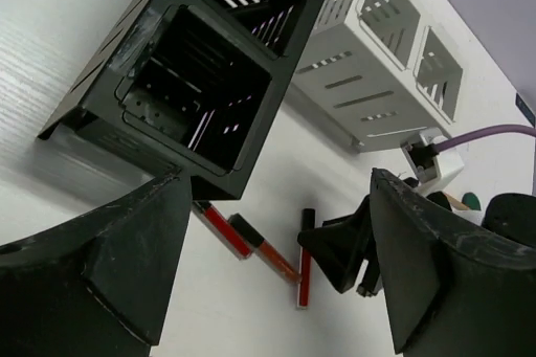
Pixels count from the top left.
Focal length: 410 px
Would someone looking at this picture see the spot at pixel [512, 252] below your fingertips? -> yes
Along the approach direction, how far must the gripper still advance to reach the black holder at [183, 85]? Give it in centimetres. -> about 16.2 cm
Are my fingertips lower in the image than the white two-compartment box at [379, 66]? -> yes
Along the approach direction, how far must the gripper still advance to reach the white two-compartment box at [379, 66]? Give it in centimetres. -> about 20.2 cm
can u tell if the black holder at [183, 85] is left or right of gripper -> left
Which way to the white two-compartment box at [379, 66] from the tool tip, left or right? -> right
